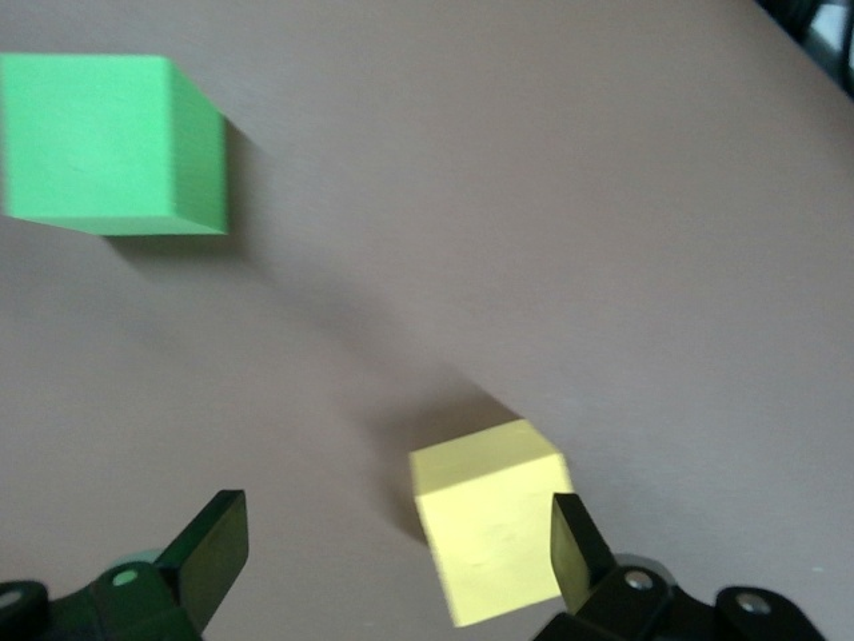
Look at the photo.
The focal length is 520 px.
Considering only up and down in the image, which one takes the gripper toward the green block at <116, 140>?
Up
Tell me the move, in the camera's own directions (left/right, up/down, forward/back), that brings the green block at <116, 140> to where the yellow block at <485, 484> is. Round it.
14 cm to the right / 14 cm down / 2 cm forward
